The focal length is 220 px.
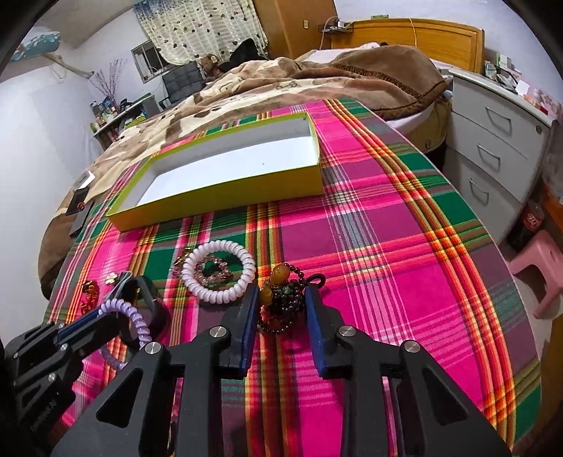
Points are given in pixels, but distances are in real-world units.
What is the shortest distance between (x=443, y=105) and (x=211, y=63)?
2.321m

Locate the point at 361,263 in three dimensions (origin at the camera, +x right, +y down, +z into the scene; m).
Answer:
(0.057, 0.019, 0.142)

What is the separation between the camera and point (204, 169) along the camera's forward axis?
28.8 cm

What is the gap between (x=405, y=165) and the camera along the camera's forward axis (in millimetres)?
197

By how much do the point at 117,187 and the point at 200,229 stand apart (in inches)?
13.65

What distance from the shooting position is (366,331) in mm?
111

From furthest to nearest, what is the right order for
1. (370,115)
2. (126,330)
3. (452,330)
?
(370,115)
(126,330)
(452,330)

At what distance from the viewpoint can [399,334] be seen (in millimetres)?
104

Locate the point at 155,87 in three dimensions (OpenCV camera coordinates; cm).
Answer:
(-149.4, -178.8, 181.9)

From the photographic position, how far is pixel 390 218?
0.525 ft

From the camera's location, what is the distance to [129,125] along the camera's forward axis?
5.618 feet

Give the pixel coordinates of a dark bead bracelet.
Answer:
(283, 298)

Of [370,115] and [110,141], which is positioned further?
[110,141]

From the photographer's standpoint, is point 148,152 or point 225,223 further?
point 148,152

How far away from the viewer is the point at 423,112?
19.24 inches

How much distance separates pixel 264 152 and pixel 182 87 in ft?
8.111

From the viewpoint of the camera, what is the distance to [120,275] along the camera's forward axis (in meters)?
0.179

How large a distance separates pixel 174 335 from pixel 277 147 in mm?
253
